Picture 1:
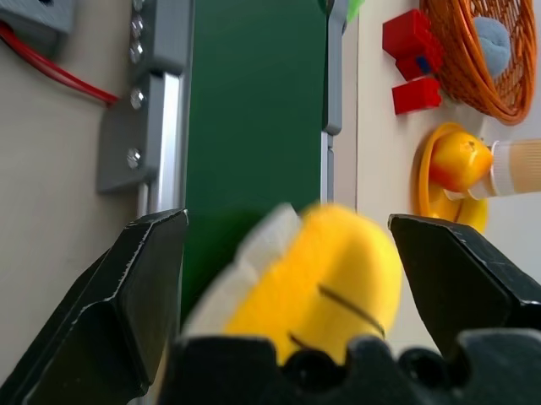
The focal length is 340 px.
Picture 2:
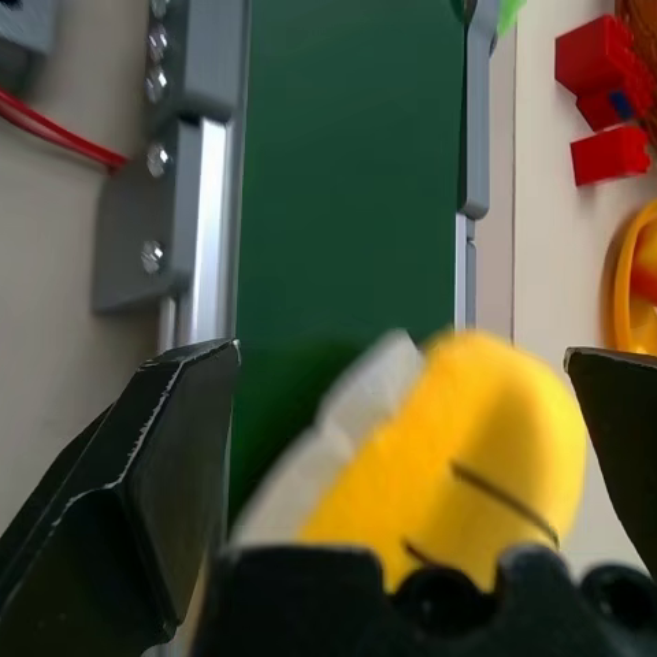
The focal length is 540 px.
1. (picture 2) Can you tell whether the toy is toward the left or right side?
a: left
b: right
b
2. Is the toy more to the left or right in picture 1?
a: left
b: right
b
